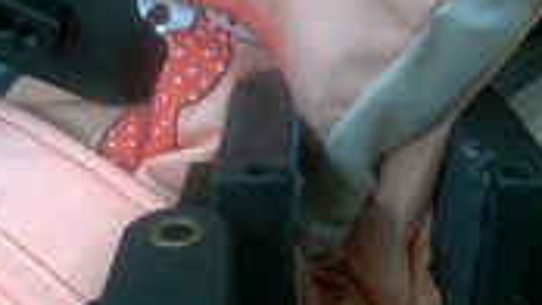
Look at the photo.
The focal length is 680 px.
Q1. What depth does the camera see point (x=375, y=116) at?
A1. ~8.4 cm

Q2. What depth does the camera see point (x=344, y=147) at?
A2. ~8.8 cm

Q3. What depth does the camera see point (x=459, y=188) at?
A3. ~8.1 cm

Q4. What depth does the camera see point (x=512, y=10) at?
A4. ~7.5 cm

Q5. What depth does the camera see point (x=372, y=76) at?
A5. ~8.2 cm

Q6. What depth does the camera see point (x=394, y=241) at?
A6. ~9.4 cm

